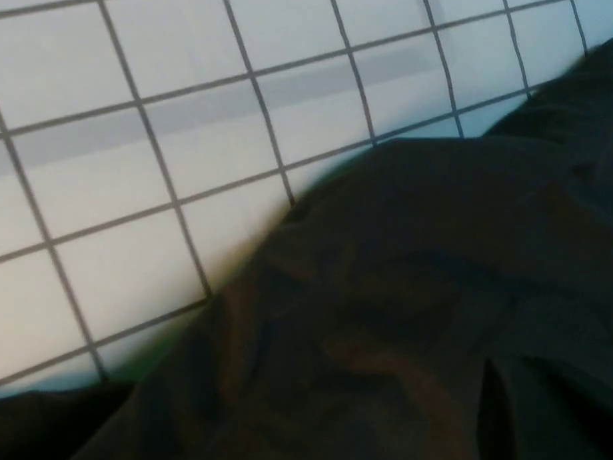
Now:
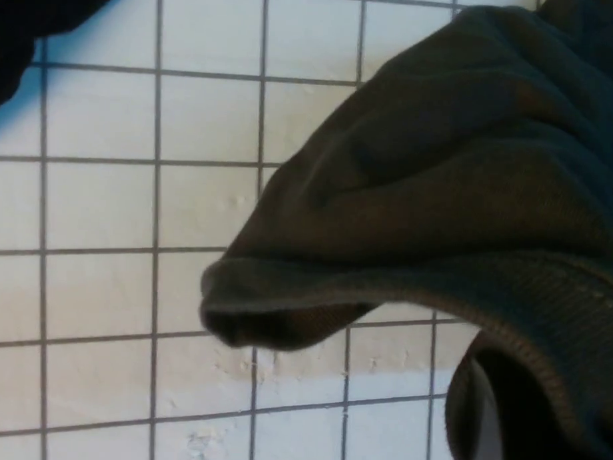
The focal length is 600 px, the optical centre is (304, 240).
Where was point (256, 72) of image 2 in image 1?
out of view
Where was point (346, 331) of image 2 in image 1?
out of view
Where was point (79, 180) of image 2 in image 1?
out of view
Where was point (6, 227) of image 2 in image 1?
out of view
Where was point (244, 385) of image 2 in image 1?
out of view
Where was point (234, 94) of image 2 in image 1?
out of view
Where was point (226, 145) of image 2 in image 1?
out of view
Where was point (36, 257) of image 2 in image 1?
out of view
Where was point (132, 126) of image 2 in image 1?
out of view
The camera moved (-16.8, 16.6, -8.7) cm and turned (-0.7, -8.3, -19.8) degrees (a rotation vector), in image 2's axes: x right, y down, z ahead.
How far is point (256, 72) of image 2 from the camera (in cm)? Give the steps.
In image 1: out of view, so can't triangulate
Estimated depth ≈ 28.3 cm
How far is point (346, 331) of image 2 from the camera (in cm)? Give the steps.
In image 1: out of view, so can't triangulate
Estimated depth ≈ 30.5 cm
